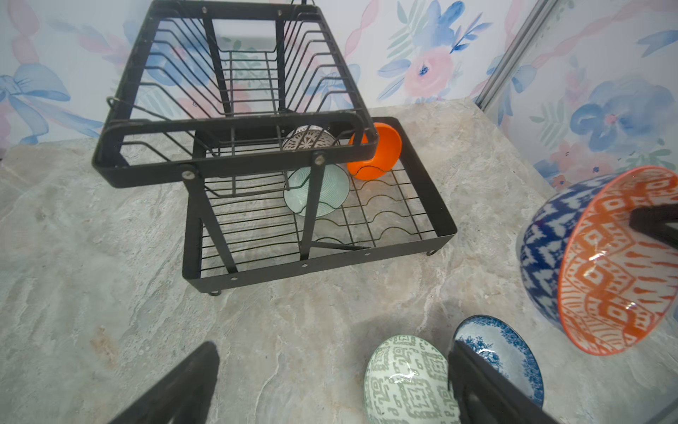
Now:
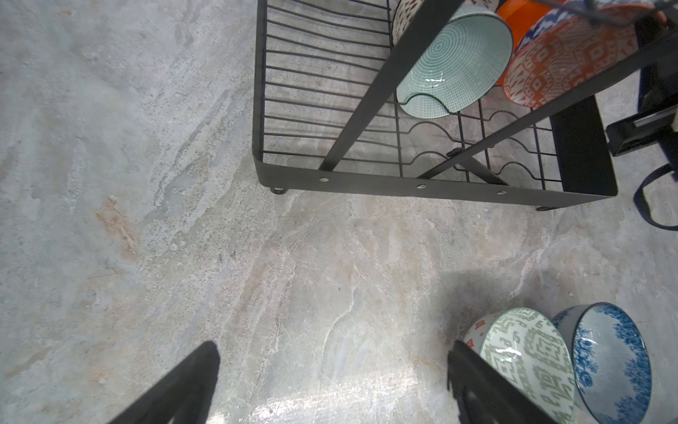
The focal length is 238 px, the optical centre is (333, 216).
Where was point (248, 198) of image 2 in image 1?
[195, 304]
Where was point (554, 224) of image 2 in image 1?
[446, 262]
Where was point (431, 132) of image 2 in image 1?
[328, 224]
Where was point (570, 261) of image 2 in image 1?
[468, 288]
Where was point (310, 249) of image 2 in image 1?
[241, 331]
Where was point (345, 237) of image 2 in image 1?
[269, 315]
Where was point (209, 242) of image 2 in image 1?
[166, 342]
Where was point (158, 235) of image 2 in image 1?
[130, 346]
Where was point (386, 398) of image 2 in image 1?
out of view
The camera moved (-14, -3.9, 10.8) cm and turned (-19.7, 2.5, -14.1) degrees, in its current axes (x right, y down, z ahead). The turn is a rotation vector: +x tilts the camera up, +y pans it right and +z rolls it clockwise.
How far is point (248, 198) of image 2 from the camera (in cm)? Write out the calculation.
Same point in image 1: (195, 304)
Lens distortion: small
Corrected for the turn = (195, 304) rotated by (19.7, -2.5, 14.1) degrees = (180, 184)
Parallax in x = 180 − 248 = -68 px
Pixels from centre = 180 − 333 = -153 px
Depth = (focal length × move right − pixels from centre × move ahead) ÷ parallax = (238 × (-14) − (-153) × 10.8) ÷ (-68) = (-3332 − (-1652.4)) ÷ (-68) = -1679.6 ÷ (-68) = 24.7 cm
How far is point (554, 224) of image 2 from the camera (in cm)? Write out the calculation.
Same point in image 1: (446, 262)
Lens distortion: small
Corrected for the turn = (446, 262) rotated by (19.7, -2.5, 14.1) degrees = (427, 204)
Parallax in x = 427 − 554 = -127 px
Pixels from centre = 427 − 333 = 94 px
Depth = (focal length × move right − pixels from centre × move ahead) ÷ parallax = (238 × (-14) − 94 × 10.8) ÷ (-127) = (-3332 − 1015.2) ÷ (-127) = -4347.2 ÷ (-127) = 34.2 cm
